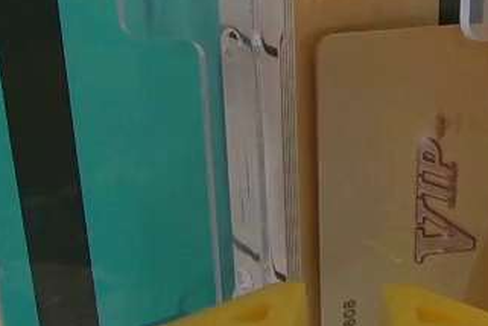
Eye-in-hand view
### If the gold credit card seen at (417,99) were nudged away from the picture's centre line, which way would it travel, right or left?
right

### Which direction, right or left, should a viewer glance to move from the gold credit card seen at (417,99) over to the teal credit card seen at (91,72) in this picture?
left

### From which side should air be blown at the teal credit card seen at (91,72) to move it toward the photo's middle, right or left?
left

